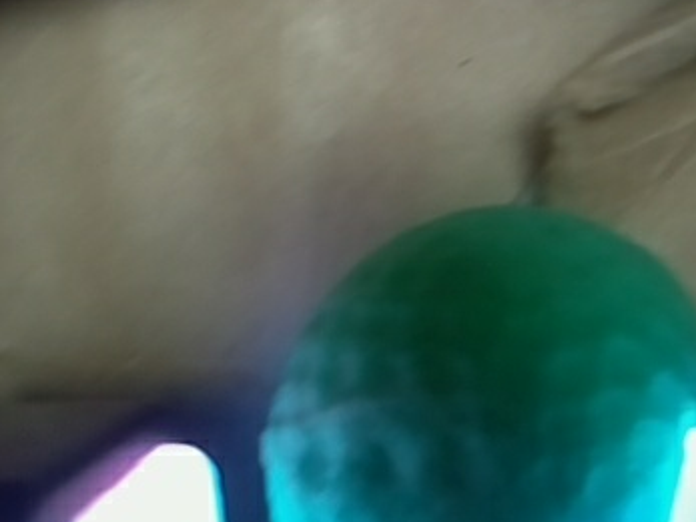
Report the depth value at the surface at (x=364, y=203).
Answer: It's about 8.5 centimetres away.
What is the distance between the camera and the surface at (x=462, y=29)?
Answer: Roughly 8.1 centimetres from the viewpoint.
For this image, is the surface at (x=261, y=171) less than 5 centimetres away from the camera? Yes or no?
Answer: No
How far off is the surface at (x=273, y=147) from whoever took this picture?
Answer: About 8.6 centimetres.
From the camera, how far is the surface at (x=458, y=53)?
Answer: Roughly 8.1 centimetres.
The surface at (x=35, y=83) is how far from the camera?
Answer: That's 8.7 centimetres.
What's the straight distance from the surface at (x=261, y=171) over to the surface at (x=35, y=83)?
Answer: That's roughly 3.2 centimetres.
